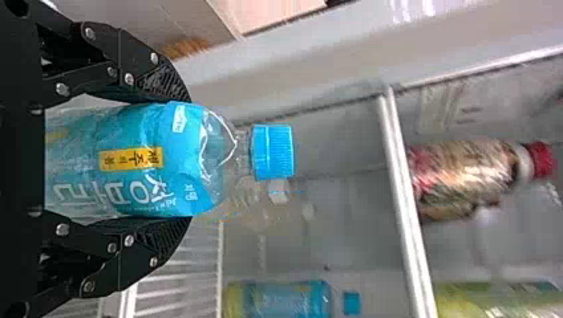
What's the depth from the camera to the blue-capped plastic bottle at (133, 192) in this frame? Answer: It's about 13.7cm away.
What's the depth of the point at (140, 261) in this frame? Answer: It's about 12.4cm away.
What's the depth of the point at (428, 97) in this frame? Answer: It's about 32.4cm away.
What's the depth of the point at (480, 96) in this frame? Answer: It's about 32.6cm away.
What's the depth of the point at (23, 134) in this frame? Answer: It's about 7.8cm away.
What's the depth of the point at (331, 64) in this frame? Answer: It's about 26.1cm away.
